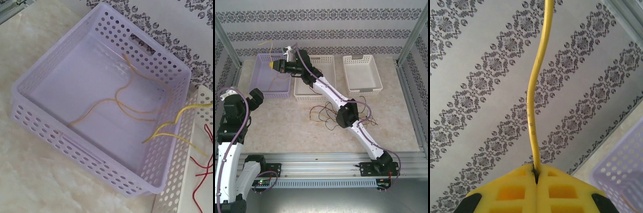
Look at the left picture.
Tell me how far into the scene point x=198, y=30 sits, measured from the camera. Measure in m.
Maybe 0.547m.
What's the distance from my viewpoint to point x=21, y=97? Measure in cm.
About 32.2cm.
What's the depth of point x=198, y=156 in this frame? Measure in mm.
I'd say 549mm.
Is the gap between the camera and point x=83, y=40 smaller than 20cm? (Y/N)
N
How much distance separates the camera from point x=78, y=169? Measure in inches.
Depth: 15.6in.
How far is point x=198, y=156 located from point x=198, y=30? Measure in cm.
About 27.5cm.
